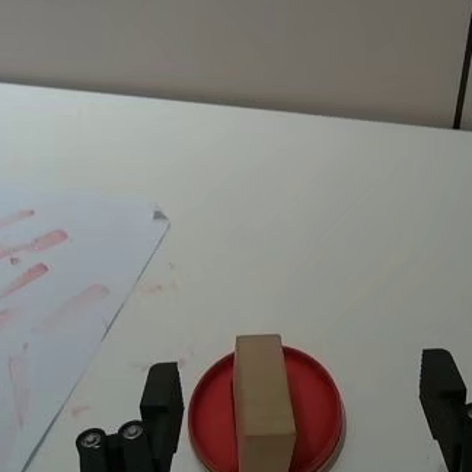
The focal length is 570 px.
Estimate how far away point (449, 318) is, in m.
0.29
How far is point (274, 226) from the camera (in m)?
0.34
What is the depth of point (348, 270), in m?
0.32
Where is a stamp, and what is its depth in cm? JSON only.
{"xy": [262, 404], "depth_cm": 21.4}
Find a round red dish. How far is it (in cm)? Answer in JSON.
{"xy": [319, 427], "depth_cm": 24.3}
